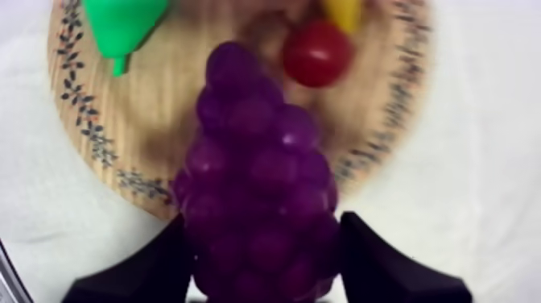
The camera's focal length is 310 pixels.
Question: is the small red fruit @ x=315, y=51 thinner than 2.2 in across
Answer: Yes.

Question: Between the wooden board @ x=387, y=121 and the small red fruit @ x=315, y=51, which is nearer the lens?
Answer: The small red fruit is closest.

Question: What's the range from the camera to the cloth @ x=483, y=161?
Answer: The camera is 26.3 cm from the cloth @ x=483, y=161.

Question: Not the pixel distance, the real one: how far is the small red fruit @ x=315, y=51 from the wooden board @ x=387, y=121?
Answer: About 8.6 cm apart.

